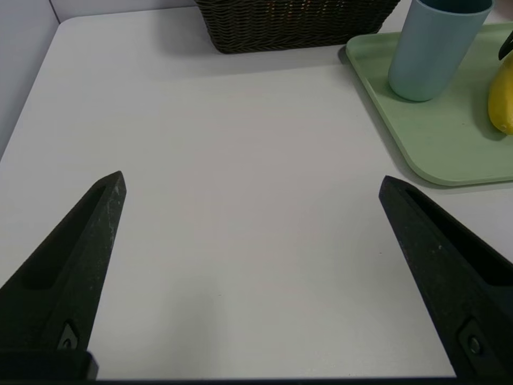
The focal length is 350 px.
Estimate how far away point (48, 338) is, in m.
0.067
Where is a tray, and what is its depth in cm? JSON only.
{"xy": [457, 151], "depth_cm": 35.0}
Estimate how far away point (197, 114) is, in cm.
41.2
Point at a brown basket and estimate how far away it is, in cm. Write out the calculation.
Position in the image: (253, 25)
Endpoints: (207, 26), (380, 26)
Span in pixels = 380 - 207 = 173 px
Real span ≈ 23.8 cm
Distance from the camera = focal length * real span / span in pixels = 350 * 23.8 / 173 = 48.2 cm
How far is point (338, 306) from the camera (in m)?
0.263
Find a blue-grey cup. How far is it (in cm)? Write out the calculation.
Position in the image: (443, 23)
Endpoints: (404, 24), (463, 57)
Span in pixels = sqrt((463 - 404)^2 + (57 - 24)^2) = 68 px
Real span ≈ 6.9 cm
Distance from the camera = focal length * real span / span in pixels = 350 * 6.9 / 68 = 35.5 cm
